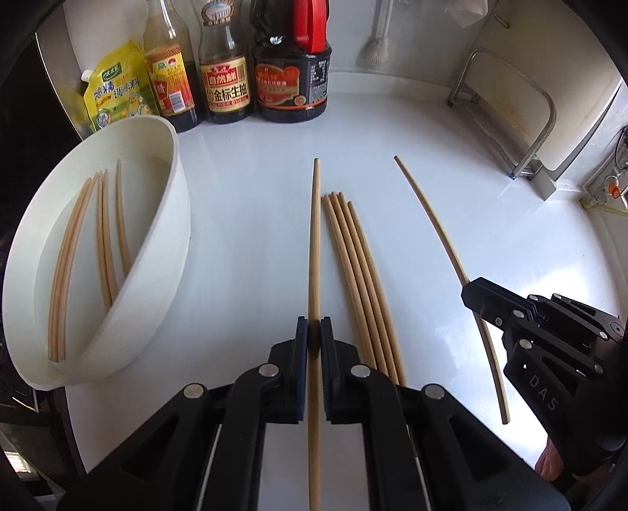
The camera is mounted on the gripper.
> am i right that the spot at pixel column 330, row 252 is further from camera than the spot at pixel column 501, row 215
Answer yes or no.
No
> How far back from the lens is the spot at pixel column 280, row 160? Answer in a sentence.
Its depth is about 25.3 centimetres.
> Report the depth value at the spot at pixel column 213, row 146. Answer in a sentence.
It's roughly 26.3 centimetres from the lens.
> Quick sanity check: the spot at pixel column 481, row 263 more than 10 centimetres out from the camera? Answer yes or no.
Yes
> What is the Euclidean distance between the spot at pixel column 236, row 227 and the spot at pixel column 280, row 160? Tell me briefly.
Looks like 9.7 centimetres.
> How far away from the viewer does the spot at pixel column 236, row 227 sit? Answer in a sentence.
It's 21.3 centimetres away.
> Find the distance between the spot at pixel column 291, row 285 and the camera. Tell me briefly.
Approximately 19.3 centimetres.
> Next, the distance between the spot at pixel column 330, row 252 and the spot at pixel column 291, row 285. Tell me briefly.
Close to 4.4 centimetres.
